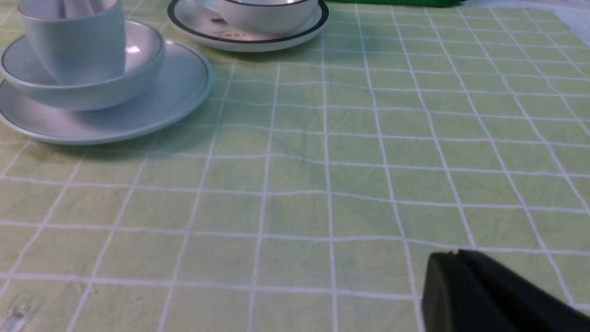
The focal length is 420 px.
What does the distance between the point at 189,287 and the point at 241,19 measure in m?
0.288

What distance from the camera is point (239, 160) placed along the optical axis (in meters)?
0.337

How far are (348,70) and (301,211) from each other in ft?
0.697

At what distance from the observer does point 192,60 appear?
1.368ft

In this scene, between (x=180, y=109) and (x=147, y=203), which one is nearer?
(x=147, y=203)

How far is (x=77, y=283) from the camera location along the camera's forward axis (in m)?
0.250

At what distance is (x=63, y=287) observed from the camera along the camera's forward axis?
0.813ft

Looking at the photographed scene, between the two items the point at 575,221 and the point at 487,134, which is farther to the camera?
the point at 487,134

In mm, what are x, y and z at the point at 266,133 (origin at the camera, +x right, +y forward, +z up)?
(-32, 365, 36)

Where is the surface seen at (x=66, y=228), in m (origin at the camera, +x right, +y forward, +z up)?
(-0.158, 0.280, -0.036)

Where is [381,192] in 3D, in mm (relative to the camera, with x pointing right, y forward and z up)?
(60, 318, -14)

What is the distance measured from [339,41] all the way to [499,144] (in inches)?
8.95

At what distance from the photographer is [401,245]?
0.283 m

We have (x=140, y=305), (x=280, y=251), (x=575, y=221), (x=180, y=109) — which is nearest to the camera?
(x=140, y=305)

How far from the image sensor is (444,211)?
307 millimetres

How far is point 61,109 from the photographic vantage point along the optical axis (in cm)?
36.4

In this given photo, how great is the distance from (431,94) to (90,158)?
1.050ft

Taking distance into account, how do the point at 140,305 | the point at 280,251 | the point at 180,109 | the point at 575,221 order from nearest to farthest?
the point at 140,305
the point at 280,251
the point at 575,221
the point at 180,109

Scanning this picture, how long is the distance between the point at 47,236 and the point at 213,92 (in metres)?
0.197

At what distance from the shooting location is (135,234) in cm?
27.9

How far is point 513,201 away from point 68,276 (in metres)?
0.310

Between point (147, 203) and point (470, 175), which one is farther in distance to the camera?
point (470, 175)

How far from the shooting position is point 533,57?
1.627 feet
